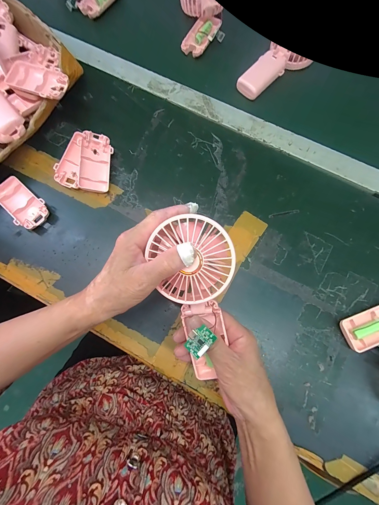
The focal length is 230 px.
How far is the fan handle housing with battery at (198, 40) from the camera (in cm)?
44.8
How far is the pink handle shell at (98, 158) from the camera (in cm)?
37.5
